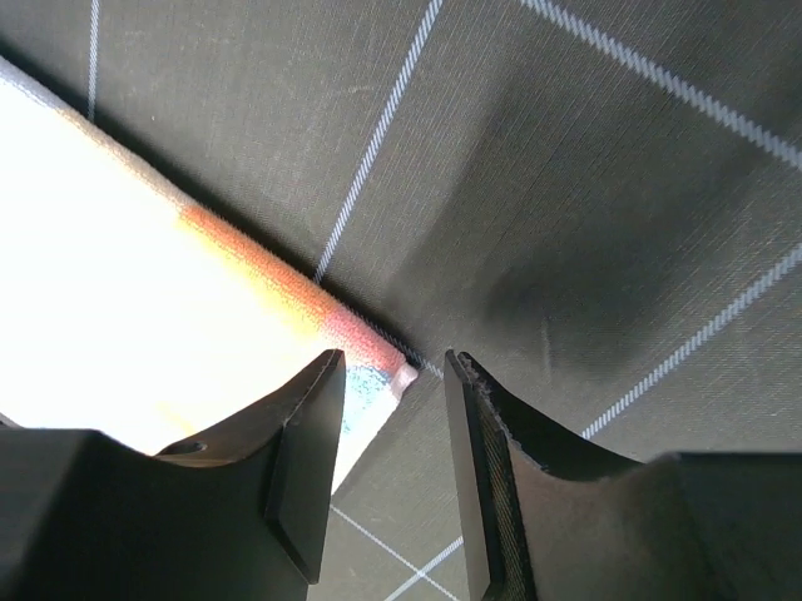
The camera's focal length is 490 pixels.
Q: how far is the towel at (152, 322) off the gripper centerline, left or right? Give it in centimetres. Digits only. Positive means left.
A: 10.3
Q: If we only count the gripper's forward direction, how far is the towel at (152, 322) from the fingertips? Give it in centimetres. Digits only.
A: 4.3
